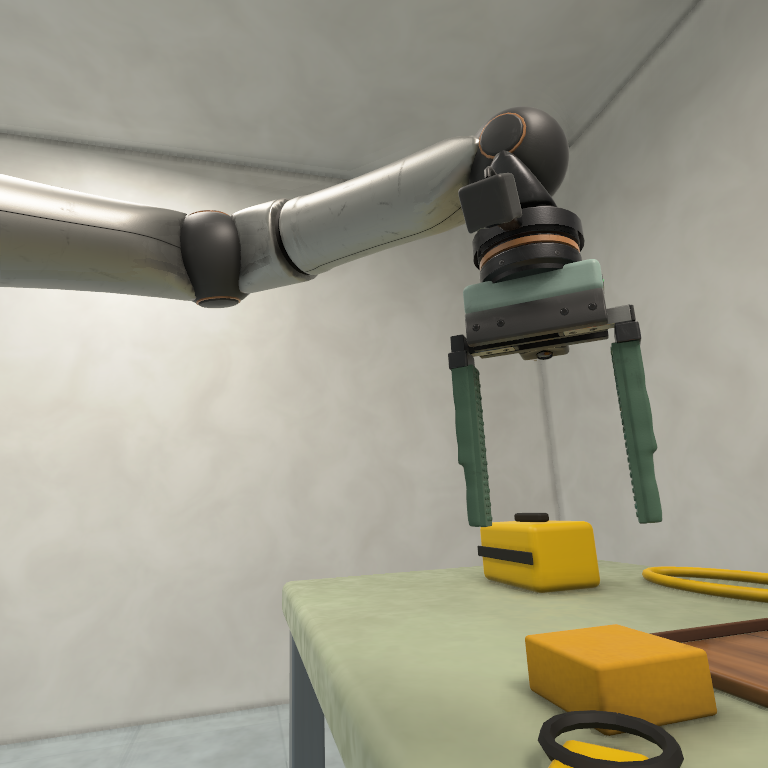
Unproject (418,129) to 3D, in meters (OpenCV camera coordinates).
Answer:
(0.198, -1.460, 2.850)

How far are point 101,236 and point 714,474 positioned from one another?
2.36 m

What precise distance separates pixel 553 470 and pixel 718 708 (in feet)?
9.43

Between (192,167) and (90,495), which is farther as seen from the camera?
(192,167)

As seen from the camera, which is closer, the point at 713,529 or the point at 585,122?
the point at 713,529

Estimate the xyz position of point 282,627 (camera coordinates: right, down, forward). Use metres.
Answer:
(-0.511, 1.225, 2.499)

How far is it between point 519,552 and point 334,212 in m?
0.76

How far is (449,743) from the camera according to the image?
13.53 inches

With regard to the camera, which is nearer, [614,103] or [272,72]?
[272,72]

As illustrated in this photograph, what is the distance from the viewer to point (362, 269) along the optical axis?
10.231 feet

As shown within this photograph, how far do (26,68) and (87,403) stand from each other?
1.62m

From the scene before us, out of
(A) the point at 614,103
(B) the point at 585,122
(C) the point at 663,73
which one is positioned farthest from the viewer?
(B) the point at 585,122

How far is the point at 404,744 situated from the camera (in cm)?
34.6

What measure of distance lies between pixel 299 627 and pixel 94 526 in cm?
203.2

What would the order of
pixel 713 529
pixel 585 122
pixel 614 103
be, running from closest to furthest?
pixel 713 529 → pixel 614 103 → pixel 585 122

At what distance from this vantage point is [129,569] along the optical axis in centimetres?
238.6

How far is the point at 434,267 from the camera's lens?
10.703 ft

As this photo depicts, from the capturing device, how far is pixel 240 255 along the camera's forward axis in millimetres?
442

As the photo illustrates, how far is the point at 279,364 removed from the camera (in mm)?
2828

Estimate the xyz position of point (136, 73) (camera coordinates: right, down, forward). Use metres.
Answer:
(-1.202, -1.507, 2.411)

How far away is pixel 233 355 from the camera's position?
109.11 inches

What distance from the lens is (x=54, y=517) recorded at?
7.735ft

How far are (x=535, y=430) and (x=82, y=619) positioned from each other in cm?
263.0
